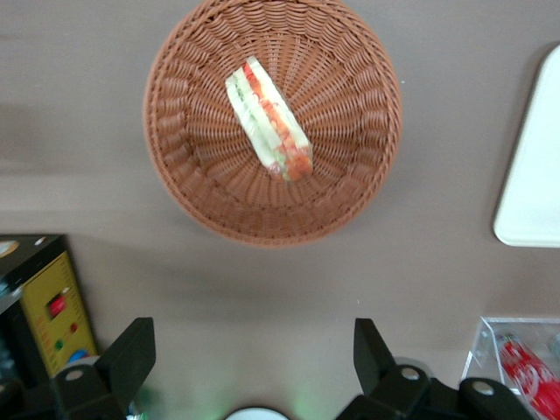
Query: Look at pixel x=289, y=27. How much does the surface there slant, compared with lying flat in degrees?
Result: 50°
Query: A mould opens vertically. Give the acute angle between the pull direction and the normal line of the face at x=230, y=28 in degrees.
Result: 50°
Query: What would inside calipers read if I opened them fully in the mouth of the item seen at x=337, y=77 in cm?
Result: 27.1 centimetres
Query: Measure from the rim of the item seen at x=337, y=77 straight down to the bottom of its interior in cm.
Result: 4.9 centimetres
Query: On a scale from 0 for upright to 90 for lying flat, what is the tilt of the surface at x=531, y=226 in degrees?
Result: 89°
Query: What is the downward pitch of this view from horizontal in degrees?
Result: 68°
